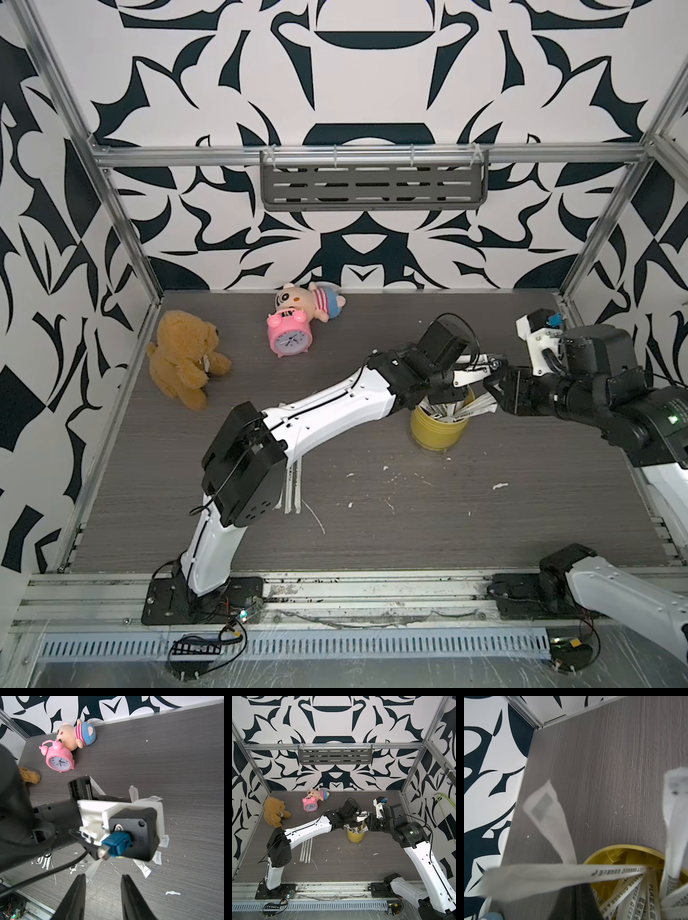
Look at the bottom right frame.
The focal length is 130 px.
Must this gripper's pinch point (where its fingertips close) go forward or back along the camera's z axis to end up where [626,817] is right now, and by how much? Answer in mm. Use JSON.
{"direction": "forward", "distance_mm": 171}

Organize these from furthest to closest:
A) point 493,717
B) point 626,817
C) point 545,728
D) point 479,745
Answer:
1. point 545,728
2. point 493,717
3. point 479,745
4. point 626,817

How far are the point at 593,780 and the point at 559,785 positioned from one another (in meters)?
0.11

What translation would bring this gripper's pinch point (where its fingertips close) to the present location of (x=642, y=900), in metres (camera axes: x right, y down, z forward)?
(0.068, 0.038, 0.032)

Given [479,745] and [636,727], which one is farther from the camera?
[479,745]

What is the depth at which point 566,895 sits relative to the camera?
6.9cm

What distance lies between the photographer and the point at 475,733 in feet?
1.23

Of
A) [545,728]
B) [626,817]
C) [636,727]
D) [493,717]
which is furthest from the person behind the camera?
[545,728]

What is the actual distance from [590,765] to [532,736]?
352 mm

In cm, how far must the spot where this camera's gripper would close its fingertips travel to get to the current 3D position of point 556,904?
3.1

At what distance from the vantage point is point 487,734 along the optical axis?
40.0 centimetres

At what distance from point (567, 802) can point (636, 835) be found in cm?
18.7

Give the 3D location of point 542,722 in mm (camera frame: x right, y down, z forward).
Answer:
(-154, -362, 547)

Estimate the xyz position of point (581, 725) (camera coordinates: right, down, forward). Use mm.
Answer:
(19, -248, 395)

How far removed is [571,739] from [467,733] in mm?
317

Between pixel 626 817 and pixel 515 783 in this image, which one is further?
pixel 515 783

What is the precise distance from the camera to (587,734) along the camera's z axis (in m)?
0.38

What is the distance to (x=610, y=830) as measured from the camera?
27.7 centimetres

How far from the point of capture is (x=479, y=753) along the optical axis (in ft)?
1.27

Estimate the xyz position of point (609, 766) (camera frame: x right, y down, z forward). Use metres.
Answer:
(0.084, -0.099, 0.313)

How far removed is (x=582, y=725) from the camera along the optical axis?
395mm

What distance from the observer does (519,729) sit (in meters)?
0.49

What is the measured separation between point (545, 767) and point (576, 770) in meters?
0.14

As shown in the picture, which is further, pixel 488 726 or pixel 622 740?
pixel 488 726

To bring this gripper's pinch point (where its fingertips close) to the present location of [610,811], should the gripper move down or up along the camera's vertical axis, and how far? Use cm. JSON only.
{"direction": "up", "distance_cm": 4.1}

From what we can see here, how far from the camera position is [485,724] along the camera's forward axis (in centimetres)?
39.4

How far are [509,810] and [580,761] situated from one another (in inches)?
12.51
